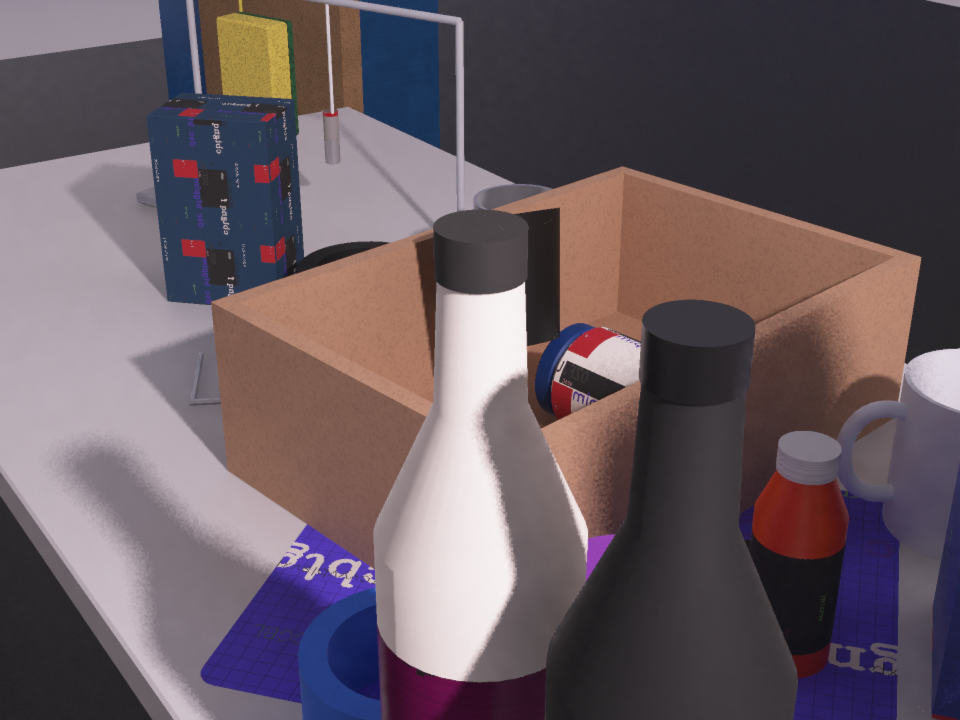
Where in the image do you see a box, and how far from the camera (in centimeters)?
(225,193), 104.8 centimeters

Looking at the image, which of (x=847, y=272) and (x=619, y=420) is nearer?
(x=619, y=420)

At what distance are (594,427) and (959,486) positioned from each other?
18.7 centimetres

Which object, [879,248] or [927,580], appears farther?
[879,248]

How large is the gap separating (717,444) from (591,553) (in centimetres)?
27.3

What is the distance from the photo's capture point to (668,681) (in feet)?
1.215

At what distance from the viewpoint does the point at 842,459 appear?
0.779 metres

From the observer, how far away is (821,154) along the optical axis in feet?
12.584

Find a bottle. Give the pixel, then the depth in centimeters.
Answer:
(476,504), 43.4 centimeters

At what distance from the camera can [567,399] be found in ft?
2.827

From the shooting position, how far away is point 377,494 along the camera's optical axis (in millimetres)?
737

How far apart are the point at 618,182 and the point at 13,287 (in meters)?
0.521

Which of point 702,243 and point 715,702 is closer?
point 715,702

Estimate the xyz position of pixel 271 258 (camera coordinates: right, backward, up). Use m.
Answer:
(-0.168, -1.066, 0.082)

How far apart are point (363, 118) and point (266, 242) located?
56.0 centimetres

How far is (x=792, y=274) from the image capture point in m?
0.939

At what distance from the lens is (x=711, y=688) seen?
37.1 cm

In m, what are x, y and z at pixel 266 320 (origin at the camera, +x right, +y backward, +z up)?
(-0.126, -0.784, 0.023)

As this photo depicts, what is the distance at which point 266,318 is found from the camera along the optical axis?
787mm
